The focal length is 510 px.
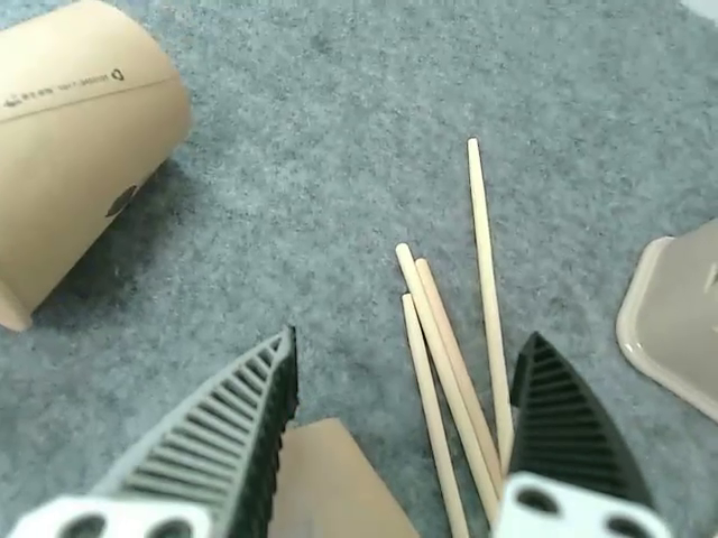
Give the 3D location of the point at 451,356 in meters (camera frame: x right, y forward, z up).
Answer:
(0.036, 0.195, -0.032)

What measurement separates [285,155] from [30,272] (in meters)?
0.109

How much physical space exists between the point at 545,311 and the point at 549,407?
0.412ft

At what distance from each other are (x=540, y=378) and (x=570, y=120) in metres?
0.196

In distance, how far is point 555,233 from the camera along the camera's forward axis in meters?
0.235

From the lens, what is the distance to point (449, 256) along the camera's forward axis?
217mm

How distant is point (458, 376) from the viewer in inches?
7.60

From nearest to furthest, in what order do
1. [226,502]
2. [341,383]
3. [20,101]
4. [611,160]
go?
[226,502], [20,101], [341,383], [611,160]

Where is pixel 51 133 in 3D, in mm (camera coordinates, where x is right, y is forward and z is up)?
(-87, 144, 39)

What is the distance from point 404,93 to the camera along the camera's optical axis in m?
0.243

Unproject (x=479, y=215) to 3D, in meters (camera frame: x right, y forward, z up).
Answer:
(0.054, 0.224, 0.025)

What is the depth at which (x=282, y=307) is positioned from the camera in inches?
7.67

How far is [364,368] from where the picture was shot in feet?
0.635

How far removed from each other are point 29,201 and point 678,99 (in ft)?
1.041

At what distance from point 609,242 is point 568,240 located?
0.87 inches

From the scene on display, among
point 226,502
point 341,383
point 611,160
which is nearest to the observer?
point 226,502

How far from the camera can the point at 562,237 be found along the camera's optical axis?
0.235 m

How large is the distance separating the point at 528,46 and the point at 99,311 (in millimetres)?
248

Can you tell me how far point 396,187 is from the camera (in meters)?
0.223

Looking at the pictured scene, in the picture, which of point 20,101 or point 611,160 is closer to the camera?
point 20,101

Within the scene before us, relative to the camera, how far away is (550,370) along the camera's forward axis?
0.369 ft

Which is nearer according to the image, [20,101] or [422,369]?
[20,101]
